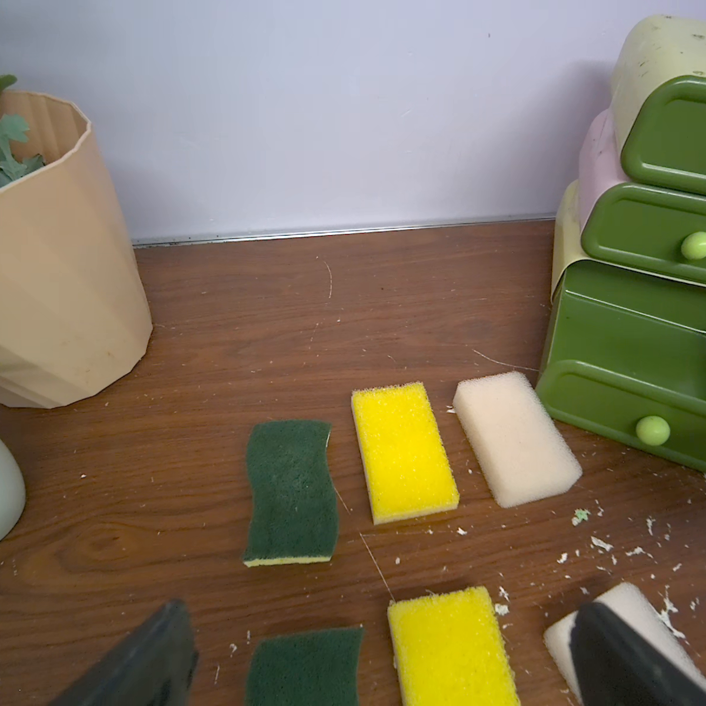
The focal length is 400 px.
A graduated filter darkens the photo progressively toward its top edge. Which of the pale sponge near [623, 599] or the yellow sponge near [412, 489] gets darkened more?
=> the yellow sponge
If you trim the photo inward from its right edge, which gets cut off first, the pale sponge near [623, 599] or the yellow sponge near [412, 489]?
=> the pale sponge
Should I tell a person facing the camera to turn to their left from the yellow sponge near [412, 489] to find the pale sponge near [623, 599]?
=> yes
